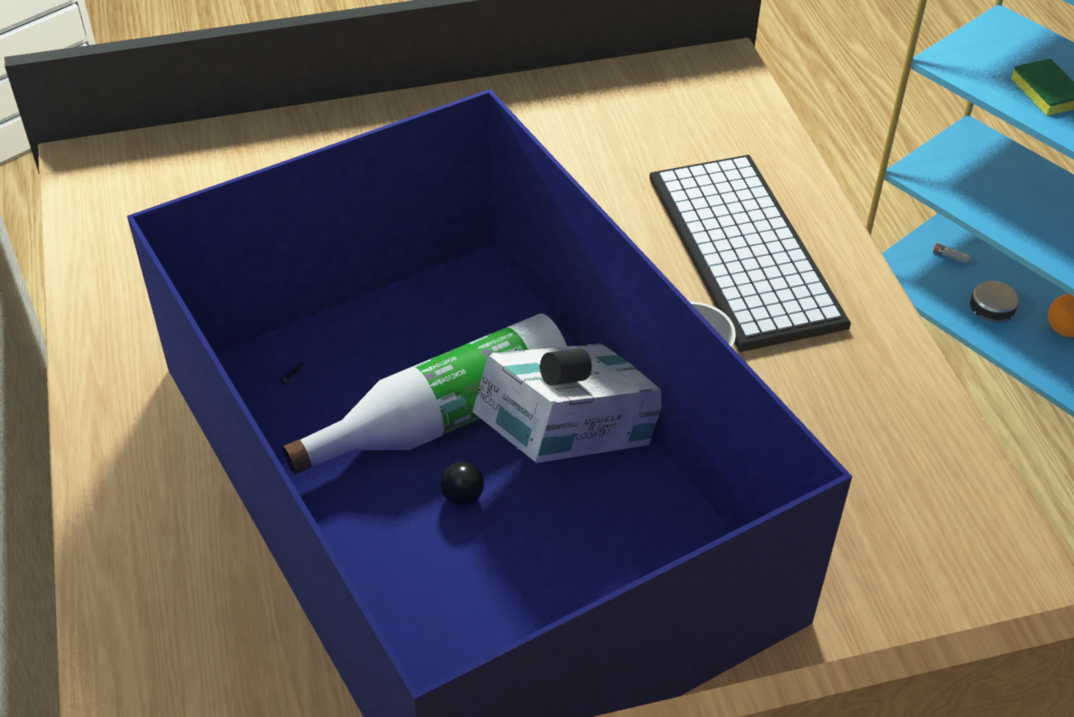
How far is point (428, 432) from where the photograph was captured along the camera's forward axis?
142.8 cm

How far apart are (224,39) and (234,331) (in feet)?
1.386

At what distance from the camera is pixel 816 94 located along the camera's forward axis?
3.223 meters

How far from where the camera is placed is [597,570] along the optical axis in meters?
1.365

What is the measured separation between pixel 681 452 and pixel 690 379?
108 mm

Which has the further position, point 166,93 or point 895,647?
point 166,93

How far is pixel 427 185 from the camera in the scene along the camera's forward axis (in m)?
1.555

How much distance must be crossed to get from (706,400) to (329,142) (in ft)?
2.288

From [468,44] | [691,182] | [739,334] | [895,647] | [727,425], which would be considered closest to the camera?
[895,647]

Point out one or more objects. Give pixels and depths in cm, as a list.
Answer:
- cylinder (565,366): 134.2 cm
- box (568,408): 133.8 cm

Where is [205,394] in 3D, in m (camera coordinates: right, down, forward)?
(-0.314, 0.034, 1.361)

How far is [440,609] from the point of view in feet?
4.377

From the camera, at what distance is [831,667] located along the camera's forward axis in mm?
816

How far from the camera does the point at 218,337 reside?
5.050ft

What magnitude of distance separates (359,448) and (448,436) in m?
0.100

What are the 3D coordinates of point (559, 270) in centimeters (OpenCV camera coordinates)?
(2.4, -9.3, 152.8)

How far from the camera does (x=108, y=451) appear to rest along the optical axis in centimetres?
146.3

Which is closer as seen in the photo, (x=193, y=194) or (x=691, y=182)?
(x=193, y=194)
